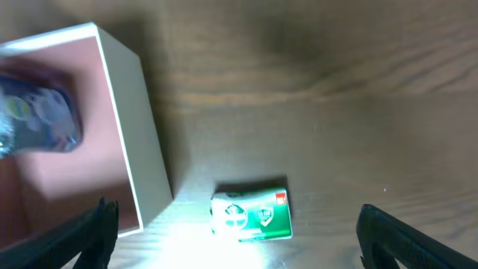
Q: The green soap box at (x=251, y=214) length in cm? Format: JSON
A: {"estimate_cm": 8.8}
Q: check: width of the green soap box at (x=251, y=214) < 2 centimetres? Format: JSON
A: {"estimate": false}
Q: Need depth of the bluish packet at (x=40, y=127) from the camera. In cm, please. Format: JSON
A: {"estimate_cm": 24.4}
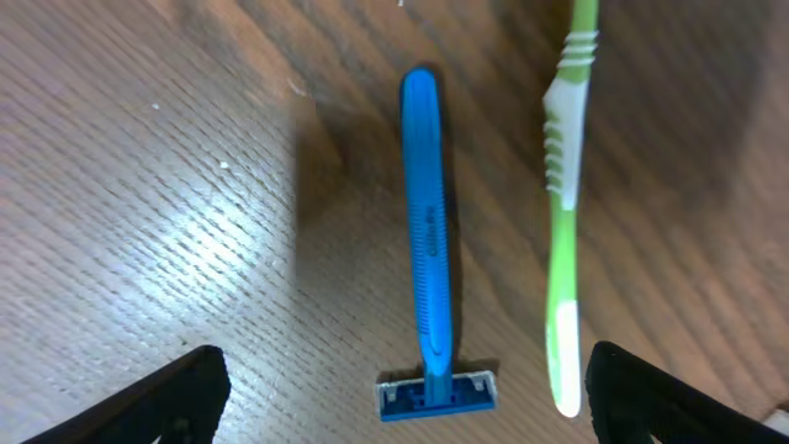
Q: The long blue handle at (x=421, y=86) length in cm? Format: JSON
A: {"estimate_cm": 10.6}
Q: check: width of the long blue handle at (x=421, y=86) < 2.2 centimetres? Format: JSON
A: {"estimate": true}
Q: Need depth of the long blue handle at (x=421, y=86) from the camera. In cm, please. Format: JSON
A: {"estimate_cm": 11.1}
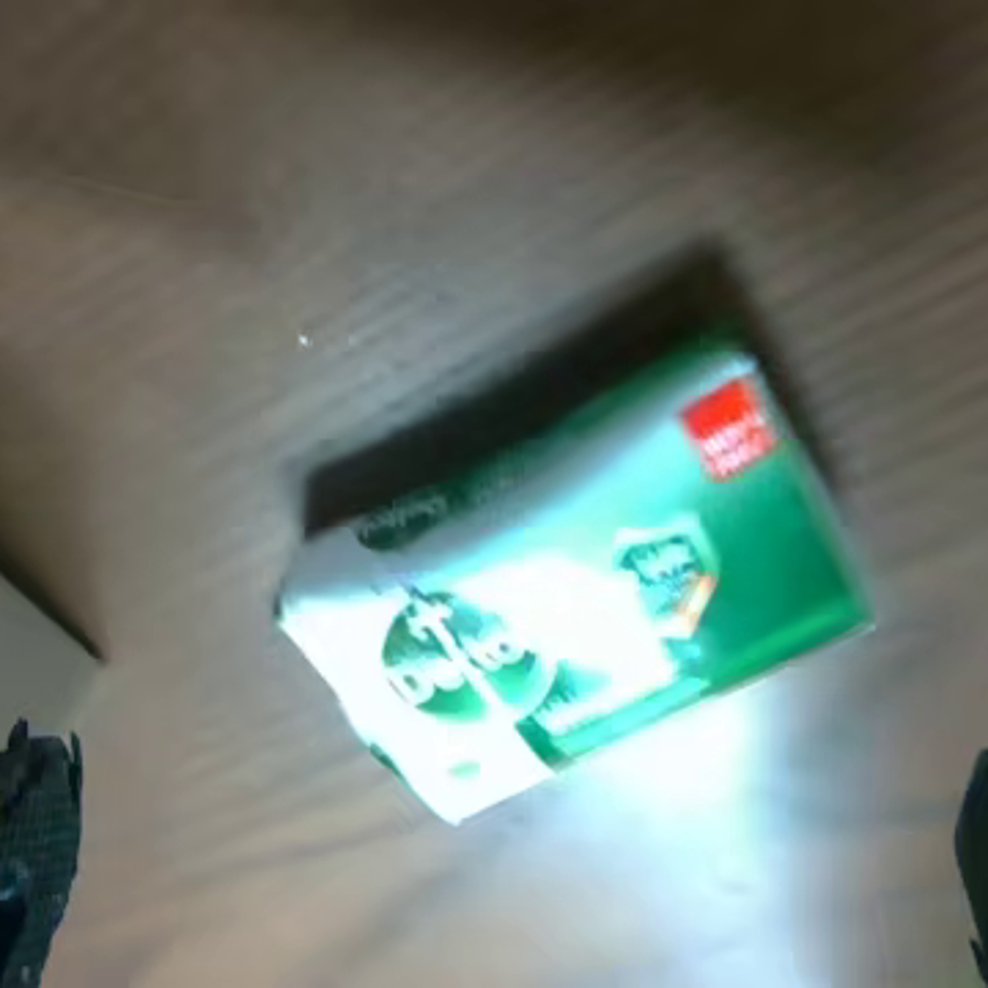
Q: Need depth of the green soap box at (x=583, y=585) from the camera. In cm, please. Format: JSON
A: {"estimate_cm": 13.9}
